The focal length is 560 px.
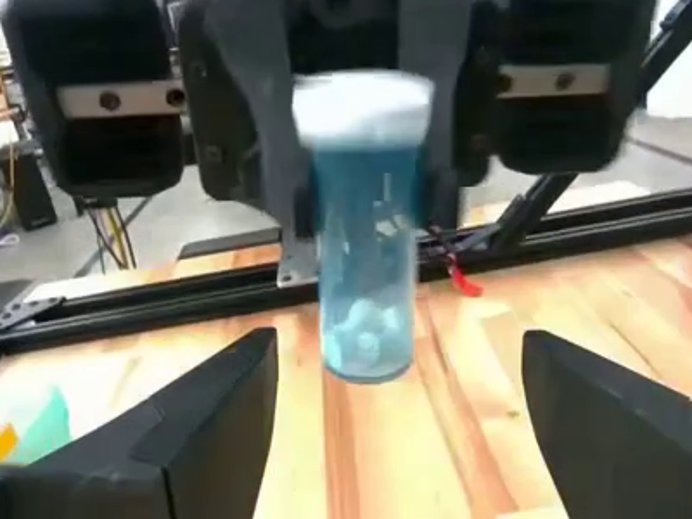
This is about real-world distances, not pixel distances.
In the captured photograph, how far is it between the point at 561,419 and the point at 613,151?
4.86 inches

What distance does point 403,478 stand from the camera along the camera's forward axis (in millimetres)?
320

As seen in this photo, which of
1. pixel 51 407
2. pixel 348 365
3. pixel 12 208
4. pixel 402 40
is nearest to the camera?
pixel 348 365

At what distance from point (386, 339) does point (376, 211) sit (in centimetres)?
2.8

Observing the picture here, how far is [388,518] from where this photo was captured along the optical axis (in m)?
0.297

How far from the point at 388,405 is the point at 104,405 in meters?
0.226

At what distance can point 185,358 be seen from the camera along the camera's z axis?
0.482 meters

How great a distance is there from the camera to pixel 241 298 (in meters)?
0.540

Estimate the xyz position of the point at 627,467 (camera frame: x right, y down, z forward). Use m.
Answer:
(0.036, 0.027, 0.072)

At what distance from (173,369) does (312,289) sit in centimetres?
14.4

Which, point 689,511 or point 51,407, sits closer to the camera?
point 689,511

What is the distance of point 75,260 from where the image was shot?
330.3 cm

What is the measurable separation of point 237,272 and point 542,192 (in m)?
0.315

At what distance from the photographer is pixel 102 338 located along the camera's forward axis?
542 millimetres

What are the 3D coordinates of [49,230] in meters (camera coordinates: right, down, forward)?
(-2.061, -0.199, 3.883)

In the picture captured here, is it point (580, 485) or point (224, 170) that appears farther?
point (224, 170)

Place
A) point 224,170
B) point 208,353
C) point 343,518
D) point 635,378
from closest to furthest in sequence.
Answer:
point 635,378 < point 224,170 < point 343,518 < point 208,353

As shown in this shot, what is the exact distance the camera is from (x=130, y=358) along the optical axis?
498 mm

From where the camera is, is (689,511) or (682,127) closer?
(689,511)

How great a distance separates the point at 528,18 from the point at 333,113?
0.096 m

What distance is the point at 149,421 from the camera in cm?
6.8

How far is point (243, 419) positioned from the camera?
0.271ft

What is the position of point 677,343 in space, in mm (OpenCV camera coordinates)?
(233, 59, 390)
